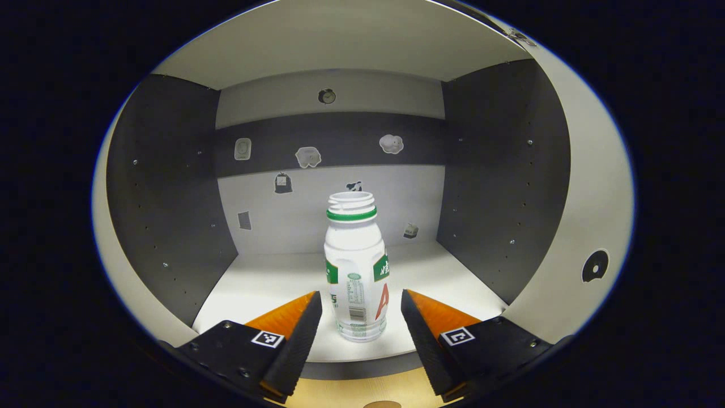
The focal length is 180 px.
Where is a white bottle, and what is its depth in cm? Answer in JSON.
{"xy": [355, 266], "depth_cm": 12.6}
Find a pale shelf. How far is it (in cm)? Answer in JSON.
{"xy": [266, 283], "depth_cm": 26.9}
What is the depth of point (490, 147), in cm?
21.8
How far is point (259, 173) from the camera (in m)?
0.308
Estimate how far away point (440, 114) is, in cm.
31.8
